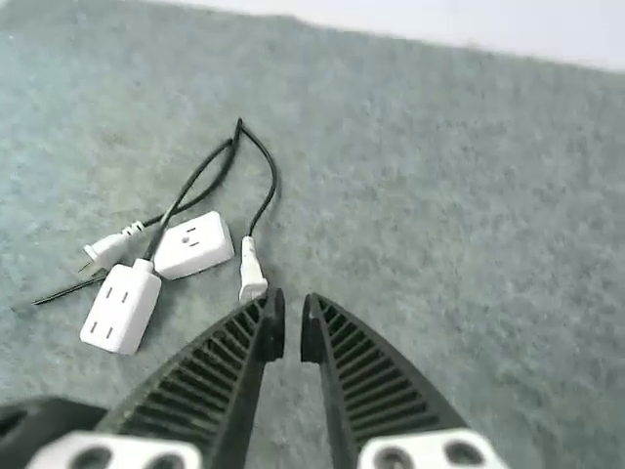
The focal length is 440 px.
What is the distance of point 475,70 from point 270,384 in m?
0.311

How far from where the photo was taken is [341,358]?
105mm

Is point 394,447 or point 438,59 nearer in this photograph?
point 394,447

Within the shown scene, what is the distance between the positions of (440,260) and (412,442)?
21.5 cm

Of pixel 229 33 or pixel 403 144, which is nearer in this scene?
pixel 403 144

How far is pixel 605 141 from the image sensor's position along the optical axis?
319 millimetres

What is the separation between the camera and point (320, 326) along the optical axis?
0.116 meters

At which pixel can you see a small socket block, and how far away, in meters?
(192, 244), 0.286 meters

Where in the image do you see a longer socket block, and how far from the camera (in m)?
(120, 305), 0.262 m

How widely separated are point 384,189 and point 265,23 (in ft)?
0.853

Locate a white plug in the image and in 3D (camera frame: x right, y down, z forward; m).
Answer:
(251,276), at (-0.043, 0.025, 0.269)

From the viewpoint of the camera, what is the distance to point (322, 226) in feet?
1.017

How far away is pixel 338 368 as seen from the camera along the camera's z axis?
0.339 ft

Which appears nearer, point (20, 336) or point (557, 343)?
point (557, 343)

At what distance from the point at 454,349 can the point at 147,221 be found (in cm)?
22.7

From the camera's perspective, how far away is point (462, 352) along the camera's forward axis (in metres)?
0.244

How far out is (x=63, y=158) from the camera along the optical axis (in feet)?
1.296

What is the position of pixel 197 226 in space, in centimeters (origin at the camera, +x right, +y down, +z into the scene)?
(-8.3, -0.6, 29.3)

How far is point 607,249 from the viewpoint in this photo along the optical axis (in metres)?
0.267

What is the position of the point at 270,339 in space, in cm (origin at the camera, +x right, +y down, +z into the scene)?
(-1.4, 2.9, 12.1)
